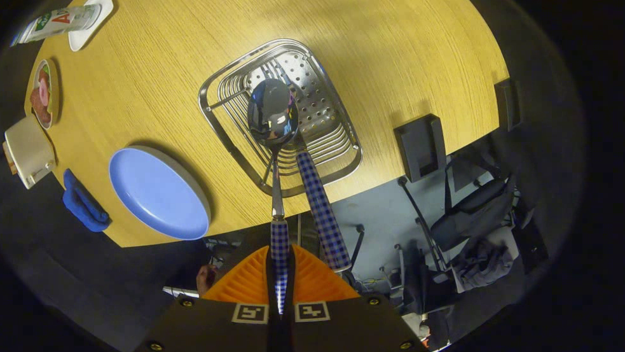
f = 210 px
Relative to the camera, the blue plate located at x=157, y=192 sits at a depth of 0.288 m.
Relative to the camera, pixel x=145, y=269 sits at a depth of 0.763 m.
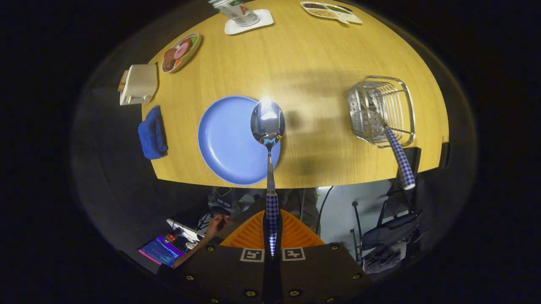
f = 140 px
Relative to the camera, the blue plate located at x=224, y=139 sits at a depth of 0.305 m.
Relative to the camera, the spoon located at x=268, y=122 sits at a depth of 0.157 m.
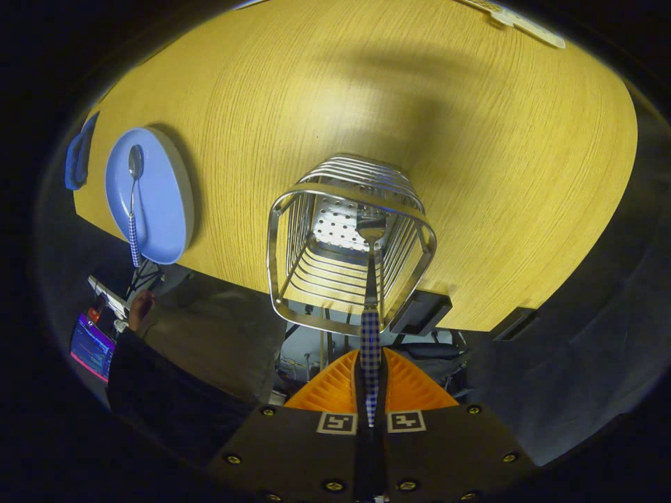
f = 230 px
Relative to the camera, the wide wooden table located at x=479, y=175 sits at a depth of 0.153 m.
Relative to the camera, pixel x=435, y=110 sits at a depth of 0.131 m.
